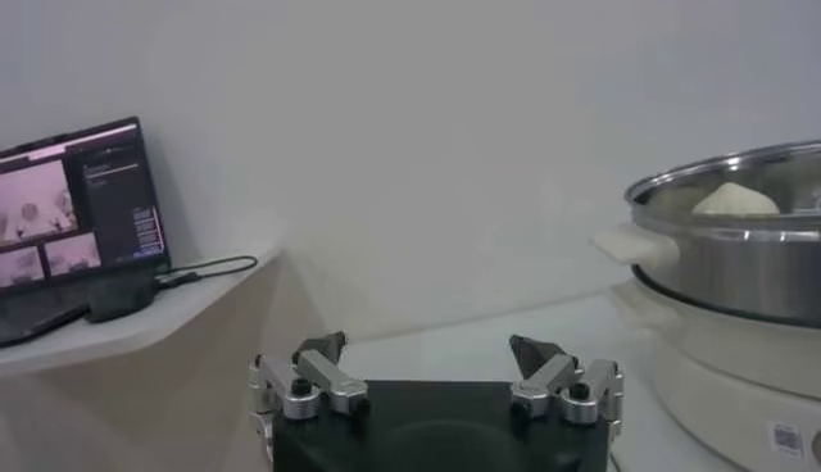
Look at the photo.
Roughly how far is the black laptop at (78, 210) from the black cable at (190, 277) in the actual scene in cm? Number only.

29.9

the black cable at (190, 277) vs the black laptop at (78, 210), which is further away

black laptop

